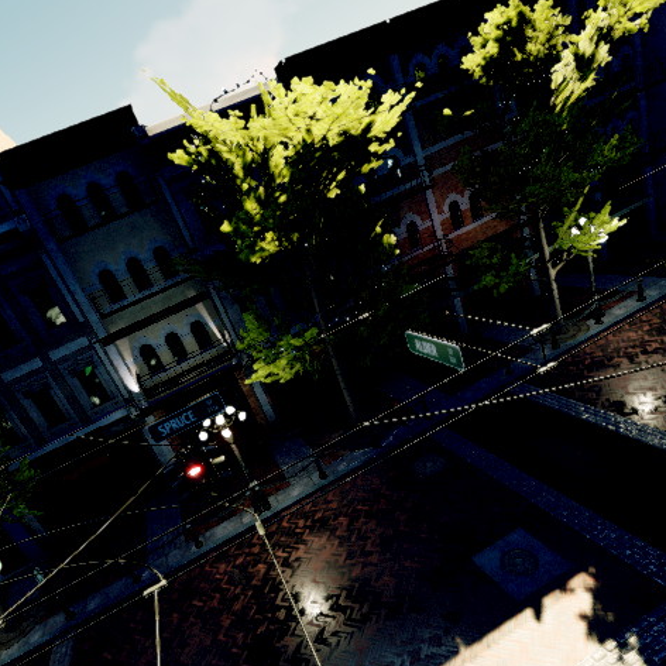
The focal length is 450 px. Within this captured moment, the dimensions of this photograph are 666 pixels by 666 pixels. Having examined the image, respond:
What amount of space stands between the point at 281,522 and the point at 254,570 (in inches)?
67.8

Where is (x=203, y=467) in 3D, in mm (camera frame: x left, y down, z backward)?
(2133, 2221, -7040)

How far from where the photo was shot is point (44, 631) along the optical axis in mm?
11263

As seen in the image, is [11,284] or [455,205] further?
[455,205]

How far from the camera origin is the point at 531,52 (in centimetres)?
1497

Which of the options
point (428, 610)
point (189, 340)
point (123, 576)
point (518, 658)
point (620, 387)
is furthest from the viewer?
point (189, 340)

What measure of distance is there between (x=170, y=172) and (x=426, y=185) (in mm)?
9264

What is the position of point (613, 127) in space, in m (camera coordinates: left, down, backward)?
(-12.02, -8.76, -22.01)

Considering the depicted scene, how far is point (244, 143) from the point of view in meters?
9.64

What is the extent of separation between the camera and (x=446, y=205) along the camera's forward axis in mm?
19187

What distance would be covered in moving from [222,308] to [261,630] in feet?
33.7

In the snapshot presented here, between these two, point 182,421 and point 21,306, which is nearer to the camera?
point 182,421

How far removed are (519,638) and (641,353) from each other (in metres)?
10.5

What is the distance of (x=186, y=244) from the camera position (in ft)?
49.9

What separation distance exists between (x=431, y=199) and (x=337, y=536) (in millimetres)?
13228

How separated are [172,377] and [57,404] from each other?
157 inches

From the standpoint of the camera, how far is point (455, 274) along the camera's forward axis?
65.3ft

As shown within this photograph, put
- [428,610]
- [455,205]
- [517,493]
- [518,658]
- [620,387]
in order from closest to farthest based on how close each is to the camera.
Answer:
1. [518,658]
2. [428,610]
3. [517,493]
4. [620,387]
5. [455,205]

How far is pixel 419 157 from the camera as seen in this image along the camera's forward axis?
18212 millimetres

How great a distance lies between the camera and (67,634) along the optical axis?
36.4ft

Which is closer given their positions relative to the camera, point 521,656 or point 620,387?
point 521,656

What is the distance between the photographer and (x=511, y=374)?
15.9 metres

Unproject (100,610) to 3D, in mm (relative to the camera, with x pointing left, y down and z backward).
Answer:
(6526, 7787, -11383)
